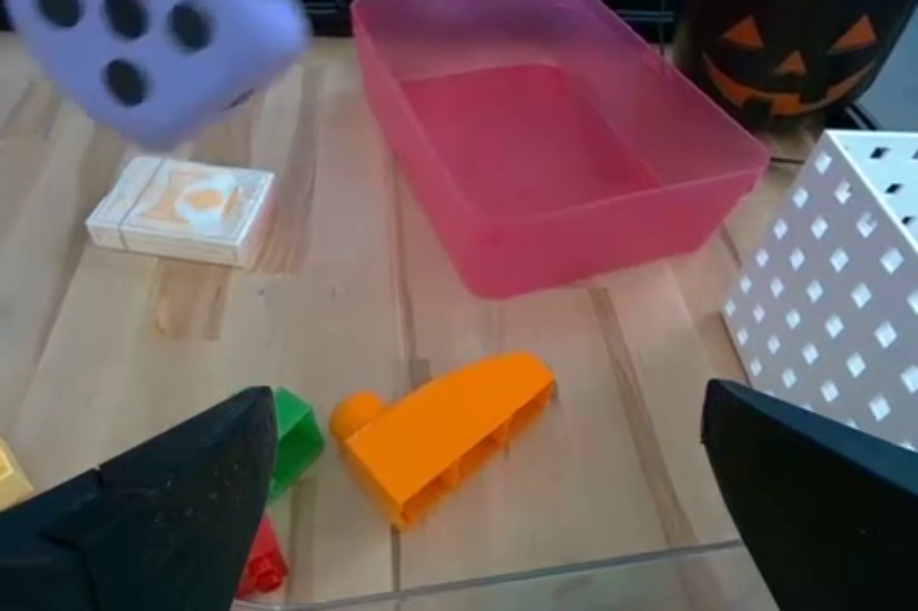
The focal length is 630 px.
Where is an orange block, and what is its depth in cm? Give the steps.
Pixel: (449, 432)
Opposite edges: (359, 478), (503, 355)
Size in pixels = √((503 − 359)² + (478 − 355)²) = 189 px
Real size ≈ 8.7 cm
Distance from the camera = focal length × real size / size in pixels = 630 × 8.7 / 189 = 29.0 cm
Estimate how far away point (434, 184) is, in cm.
35.2
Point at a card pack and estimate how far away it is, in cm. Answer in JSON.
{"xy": [182, 214], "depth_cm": 36.0}
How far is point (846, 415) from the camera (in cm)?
26.0
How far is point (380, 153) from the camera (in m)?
0.440
